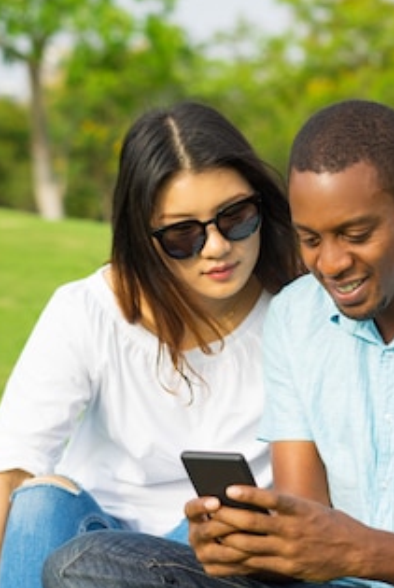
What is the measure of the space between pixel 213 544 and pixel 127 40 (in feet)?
90.2

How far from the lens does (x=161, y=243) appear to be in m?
3.74

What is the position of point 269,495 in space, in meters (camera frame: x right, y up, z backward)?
(0.15, -0.42, -2.80)

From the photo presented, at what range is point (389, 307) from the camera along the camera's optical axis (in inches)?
132

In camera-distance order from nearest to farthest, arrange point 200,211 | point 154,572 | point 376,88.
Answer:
point 154,572, point 200,211, point 376,88

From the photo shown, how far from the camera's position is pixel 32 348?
3.74 meters

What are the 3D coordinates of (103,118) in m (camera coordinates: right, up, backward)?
(-2.93, 5.53, -42.87)

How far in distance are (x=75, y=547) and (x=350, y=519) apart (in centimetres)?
69

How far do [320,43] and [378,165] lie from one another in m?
34.3

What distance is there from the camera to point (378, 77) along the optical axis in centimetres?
3540

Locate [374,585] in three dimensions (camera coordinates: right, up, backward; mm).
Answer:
(439, -722, -3271)

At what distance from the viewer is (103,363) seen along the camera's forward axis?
377cm

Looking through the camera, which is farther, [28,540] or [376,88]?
[376,88]

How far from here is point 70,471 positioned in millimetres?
3884

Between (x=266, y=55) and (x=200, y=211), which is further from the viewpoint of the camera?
(x=266, y=55)

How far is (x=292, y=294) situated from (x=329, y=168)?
0.51 metres

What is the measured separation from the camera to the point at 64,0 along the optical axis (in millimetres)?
29795

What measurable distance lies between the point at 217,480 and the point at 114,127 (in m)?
38.5

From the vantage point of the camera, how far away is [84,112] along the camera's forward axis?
42557 mm

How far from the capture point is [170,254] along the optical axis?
12.3ft

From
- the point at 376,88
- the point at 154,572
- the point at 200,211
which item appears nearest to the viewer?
the point at 154,572

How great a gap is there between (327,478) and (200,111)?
44.4 inches
